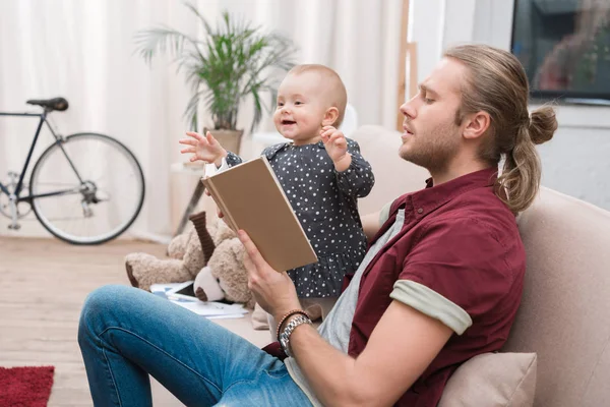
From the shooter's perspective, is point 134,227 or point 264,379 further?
point 134,227

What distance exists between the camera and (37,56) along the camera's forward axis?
162 inches

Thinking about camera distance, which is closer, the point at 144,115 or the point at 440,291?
the point at 440,291

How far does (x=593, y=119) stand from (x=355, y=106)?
138 centimetres

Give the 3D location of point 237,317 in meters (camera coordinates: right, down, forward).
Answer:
(-0.18, 0.30, 1.93)

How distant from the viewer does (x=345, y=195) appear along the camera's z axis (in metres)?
1.71

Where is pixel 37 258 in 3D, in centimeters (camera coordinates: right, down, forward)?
(-140, 29, 384)

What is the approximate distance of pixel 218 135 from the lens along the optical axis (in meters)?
3.55

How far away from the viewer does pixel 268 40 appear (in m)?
3.95

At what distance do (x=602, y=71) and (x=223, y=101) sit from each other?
7.30ft

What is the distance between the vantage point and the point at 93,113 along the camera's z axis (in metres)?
4.19

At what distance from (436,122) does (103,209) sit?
11.0ft

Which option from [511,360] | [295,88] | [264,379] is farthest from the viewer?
[295,88]

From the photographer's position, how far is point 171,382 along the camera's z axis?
132 centimetres

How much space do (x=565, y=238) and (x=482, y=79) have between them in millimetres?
285

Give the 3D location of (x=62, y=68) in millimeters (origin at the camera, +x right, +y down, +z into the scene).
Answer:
(-1367, -759, 4152)

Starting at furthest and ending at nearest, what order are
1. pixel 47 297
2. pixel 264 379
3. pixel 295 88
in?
pixel 47 297
pixel 295 88
pixel 264 379

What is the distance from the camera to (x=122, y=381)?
1.33 meters

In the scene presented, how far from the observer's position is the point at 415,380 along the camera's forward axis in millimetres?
1027

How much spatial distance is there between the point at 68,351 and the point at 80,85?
79.1 inches

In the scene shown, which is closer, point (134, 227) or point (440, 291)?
point (440, 291)

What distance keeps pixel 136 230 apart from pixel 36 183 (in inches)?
24.3

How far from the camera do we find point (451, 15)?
4188mm
